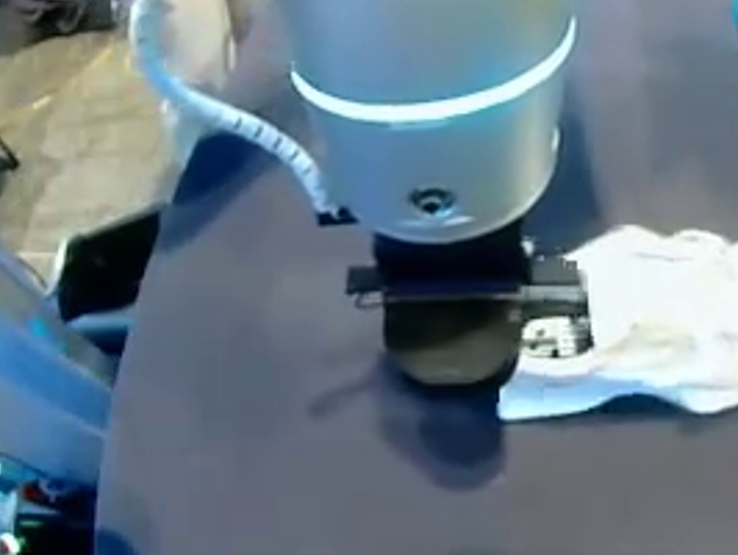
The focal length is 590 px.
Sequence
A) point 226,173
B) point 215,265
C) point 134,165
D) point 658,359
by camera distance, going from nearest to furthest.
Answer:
point 658,359
point 215,265
point 226,173
point 134,165

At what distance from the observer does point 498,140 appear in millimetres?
187

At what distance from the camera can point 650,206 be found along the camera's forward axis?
0.507m

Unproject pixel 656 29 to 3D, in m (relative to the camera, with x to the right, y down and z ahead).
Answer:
(0.333, -0.334, 0.638)

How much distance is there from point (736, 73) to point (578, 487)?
0.539m

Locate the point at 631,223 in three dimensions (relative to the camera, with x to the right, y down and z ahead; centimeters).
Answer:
(23.8, -5.5, 50.2)

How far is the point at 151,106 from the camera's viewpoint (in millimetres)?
1896

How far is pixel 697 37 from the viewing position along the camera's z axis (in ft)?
2.045

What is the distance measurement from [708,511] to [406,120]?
38.5 centimetres

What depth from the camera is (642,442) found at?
40.5cm

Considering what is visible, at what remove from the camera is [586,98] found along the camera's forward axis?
0.588 meters

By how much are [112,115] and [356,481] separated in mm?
1937

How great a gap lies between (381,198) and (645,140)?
1.462ft

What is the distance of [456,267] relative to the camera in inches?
10.74

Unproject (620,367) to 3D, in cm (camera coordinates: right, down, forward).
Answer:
(16.5, 5.9, 35.7)

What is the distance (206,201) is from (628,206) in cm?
42.6

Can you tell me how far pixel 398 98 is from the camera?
17.2 centimetres

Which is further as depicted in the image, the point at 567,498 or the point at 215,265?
the point at 215,265

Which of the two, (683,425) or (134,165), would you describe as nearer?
(683,425)

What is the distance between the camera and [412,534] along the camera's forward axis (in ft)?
1.342

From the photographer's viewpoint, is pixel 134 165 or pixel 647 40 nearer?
pixel 647 40

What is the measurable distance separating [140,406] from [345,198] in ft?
1.223

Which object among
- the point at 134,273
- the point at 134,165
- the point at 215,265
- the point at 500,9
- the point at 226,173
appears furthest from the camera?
the point at 134,165
